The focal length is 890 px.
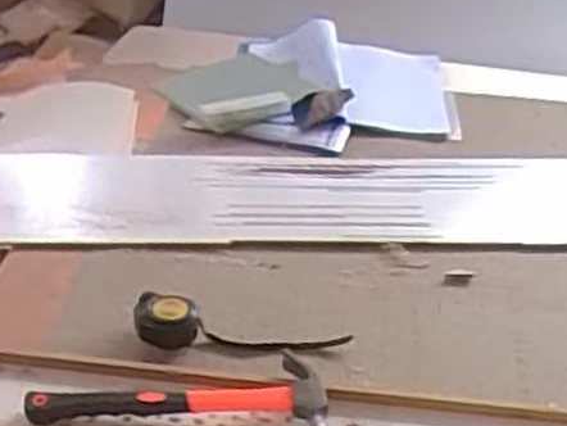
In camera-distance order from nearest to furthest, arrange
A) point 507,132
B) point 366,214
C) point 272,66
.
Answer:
point 366,214
point 507,132
point 272,66

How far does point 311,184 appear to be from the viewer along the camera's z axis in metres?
1.170

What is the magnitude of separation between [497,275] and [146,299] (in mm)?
401

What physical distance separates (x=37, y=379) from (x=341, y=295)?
1.124 ft

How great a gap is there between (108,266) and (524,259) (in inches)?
19.05

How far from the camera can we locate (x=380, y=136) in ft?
4.203

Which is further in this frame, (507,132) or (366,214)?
(507,132)

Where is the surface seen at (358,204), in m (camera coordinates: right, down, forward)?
(0.096, -0.010, 1.138)

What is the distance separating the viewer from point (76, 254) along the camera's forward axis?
3.359ft

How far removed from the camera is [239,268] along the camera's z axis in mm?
1030

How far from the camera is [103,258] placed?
40.52 inches

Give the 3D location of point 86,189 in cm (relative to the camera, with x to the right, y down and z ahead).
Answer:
(-24.3, -2.7, 114.0)

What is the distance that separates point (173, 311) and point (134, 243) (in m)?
0.180

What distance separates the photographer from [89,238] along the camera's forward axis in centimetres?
105.9

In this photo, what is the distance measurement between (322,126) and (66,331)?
52.1 centimetres

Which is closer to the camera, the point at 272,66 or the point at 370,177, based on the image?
the point at 370,177

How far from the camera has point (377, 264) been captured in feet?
3.407

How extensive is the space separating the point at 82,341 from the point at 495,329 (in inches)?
16.90

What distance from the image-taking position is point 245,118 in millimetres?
1280

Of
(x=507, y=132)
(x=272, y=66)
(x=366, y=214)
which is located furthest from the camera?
(x=272, y=66)

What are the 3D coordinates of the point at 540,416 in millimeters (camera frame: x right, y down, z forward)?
(237, 186, 793)

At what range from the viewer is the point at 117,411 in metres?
0.791
